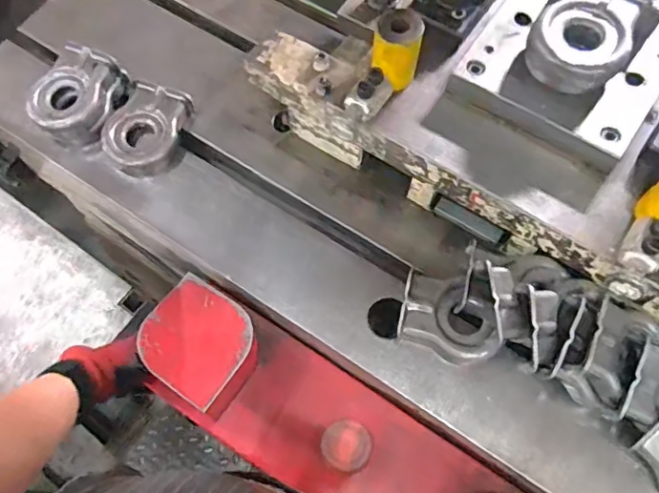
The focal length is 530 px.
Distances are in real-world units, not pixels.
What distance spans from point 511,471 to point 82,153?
0.675 m

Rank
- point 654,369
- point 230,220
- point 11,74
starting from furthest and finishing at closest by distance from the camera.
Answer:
point 11,74 → point 230,220 → point 654,369

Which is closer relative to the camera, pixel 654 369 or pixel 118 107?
pixel 654 369

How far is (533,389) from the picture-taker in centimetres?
60.3

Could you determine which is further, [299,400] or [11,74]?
[11,74]

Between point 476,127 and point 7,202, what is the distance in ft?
3.276

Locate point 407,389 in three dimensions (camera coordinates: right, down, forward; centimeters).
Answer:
(8.8, 16.4, 59.5)

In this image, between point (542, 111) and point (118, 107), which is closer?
point (542, 111)

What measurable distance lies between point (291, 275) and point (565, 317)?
0.311 metres

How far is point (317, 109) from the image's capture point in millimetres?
663

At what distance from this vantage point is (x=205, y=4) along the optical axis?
0.858 m

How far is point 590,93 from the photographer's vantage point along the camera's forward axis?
612 millimetres

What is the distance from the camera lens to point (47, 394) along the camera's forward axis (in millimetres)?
472

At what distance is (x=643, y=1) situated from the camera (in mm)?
617

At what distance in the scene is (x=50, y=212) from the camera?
182.6cm

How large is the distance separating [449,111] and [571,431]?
384 millimetres

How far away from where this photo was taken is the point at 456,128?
632mm

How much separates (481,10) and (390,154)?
21.0 centimetres

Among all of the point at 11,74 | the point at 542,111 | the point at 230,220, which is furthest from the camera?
the point at 11,74

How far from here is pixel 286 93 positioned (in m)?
0.672

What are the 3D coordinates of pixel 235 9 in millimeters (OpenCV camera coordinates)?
(-146, -360, 850)

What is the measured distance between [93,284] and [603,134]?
891mm

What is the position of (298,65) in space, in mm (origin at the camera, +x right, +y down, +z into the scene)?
(-40, -220, 679)
